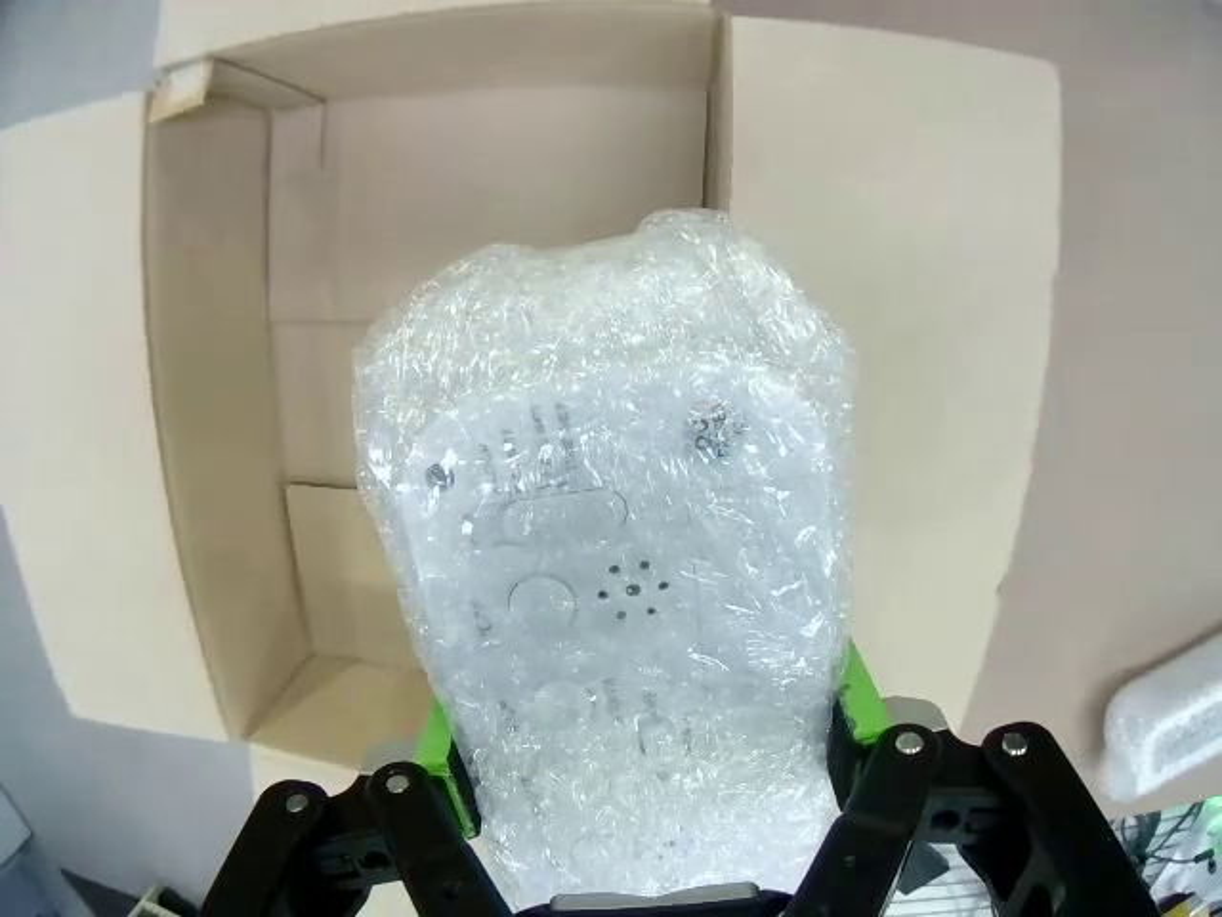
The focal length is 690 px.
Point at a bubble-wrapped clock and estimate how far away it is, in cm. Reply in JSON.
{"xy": [602, 556], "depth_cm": 10.5}
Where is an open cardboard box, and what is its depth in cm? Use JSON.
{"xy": [210, 423], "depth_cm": 31.4}
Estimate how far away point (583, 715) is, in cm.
11.5
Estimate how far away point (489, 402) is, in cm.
9.7
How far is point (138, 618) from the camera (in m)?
0.30
